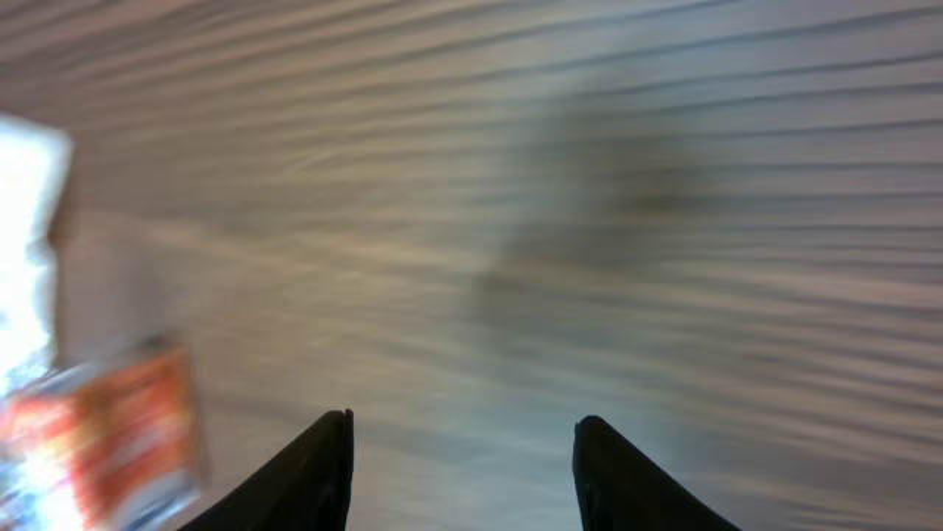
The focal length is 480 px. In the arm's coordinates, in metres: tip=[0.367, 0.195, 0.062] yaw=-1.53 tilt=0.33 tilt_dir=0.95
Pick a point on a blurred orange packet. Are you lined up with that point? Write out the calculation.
Blurred orange packet: pixel (102, 428)
Where the gripper would land: (522, 324)
Offset right in the picture: about -0.148 m
Offset up in the picture: about -0.043 m
Picture right, in the arm's axes = (cos(yaw), sin(yaw)) = (cos(-1.53), sin(-1.53)) = (0.041, -0.999)
Picture up, in the arm's axes = (-sin(yaw), cos(yaw)) = (0.999, 0.041)
Move = offset right * picture right + offset up * picture up = -0.148 * (0.041, -0.999) + (-0.043) * (0.999, 0.041) = (-0.049, 0.146) m
New position = tip + move = (0.367, 0.195) + (-0.049, 0.146) = (0.318, 0.341) m
Length of the move = sqrt((-0.049)^2 + 0.146^2) = 0.154 m
Lined up (within 0.02 m)? 0.154 >= 0.02, so no
